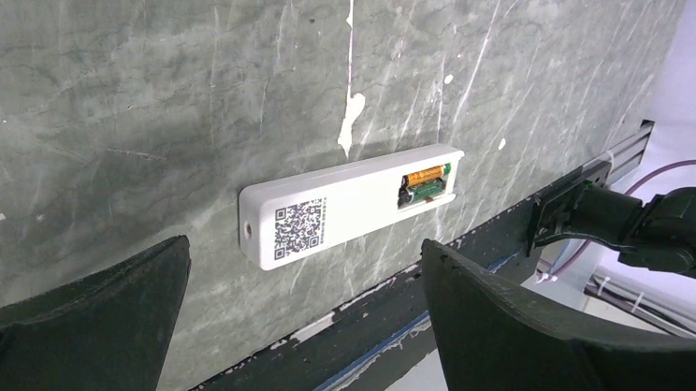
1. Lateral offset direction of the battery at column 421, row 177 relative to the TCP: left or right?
right
